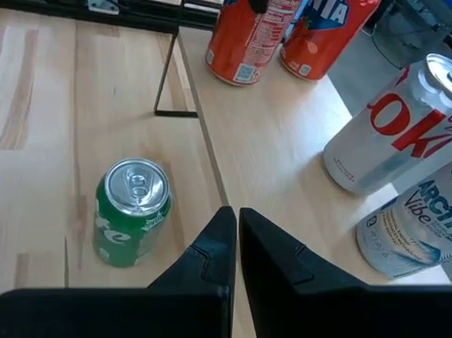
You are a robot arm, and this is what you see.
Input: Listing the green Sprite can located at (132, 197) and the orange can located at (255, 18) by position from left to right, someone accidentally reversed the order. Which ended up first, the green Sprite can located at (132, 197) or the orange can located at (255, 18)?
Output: the orange can
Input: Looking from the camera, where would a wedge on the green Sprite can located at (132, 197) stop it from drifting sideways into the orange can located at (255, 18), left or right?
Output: right
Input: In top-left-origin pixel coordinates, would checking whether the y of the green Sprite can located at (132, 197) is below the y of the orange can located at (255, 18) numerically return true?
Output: no
